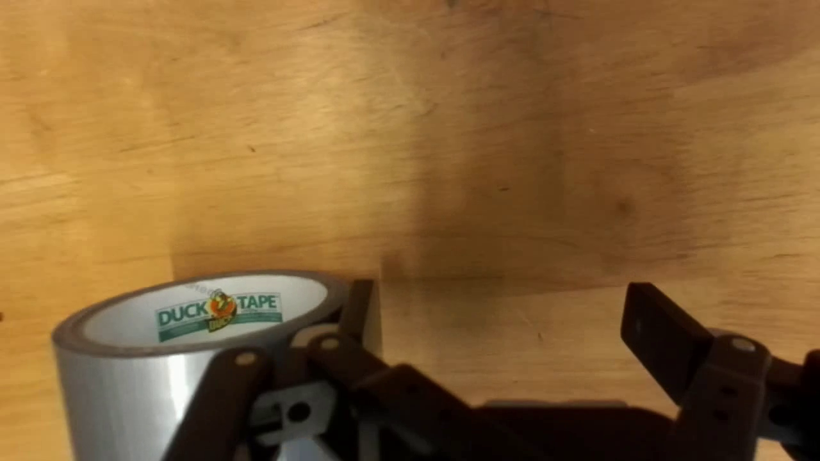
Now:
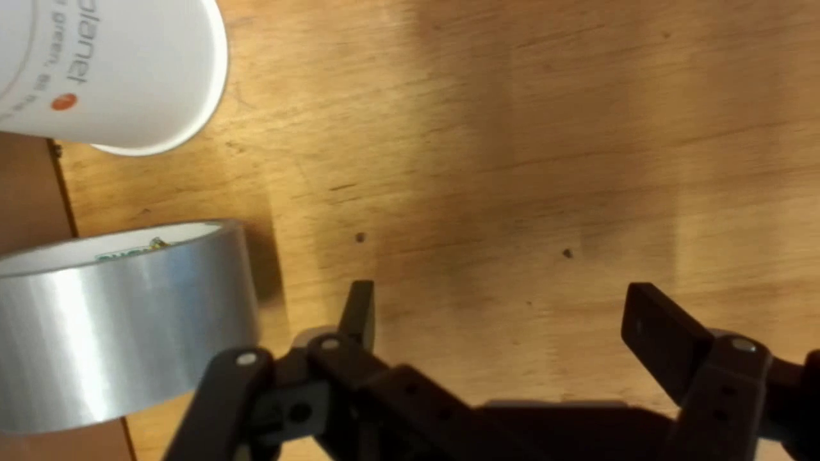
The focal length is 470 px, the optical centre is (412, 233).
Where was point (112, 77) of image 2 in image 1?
out of view
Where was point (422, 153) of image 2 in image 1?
[44, 237]
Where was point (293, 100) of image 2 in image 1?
out of view
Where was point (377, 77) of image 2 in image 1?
out of view
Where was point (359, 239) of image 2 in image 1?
out of view
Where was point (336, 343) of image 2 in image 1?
on the gripper
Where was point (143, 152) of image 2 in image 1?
out of view
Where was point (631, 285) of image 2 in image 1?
on the gripper
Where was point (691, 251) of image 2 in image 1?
hidden
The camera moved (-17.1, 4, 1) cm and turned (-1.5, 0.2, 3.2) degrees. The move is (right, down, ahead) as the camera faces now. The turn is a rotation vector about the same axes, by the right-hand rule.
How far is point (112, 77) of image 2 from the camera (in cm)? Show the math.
Same point in image 1: out of view, so can't triangulate
Depth: about 15.3 cm
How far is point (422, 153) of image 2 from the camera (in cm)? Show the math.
Same point in image 1: (44, 237)
Lens distortion: small
Without the rotation = (44, 237) rotated by (1.5, -0.2, -3.2) degrees = (42, 245)
Shift in x = 42 - 422 = -380 px
Pixels from centre = 42 - 412 = -370 px
Depth = (focal length * move right - pixels from centre * move ahead) / shift = (470 * (-17.1) - (-370) * 1) / (-380) = (-8037 - (-370)) / (-380) = -7667 / (-380) = 20.2 cm
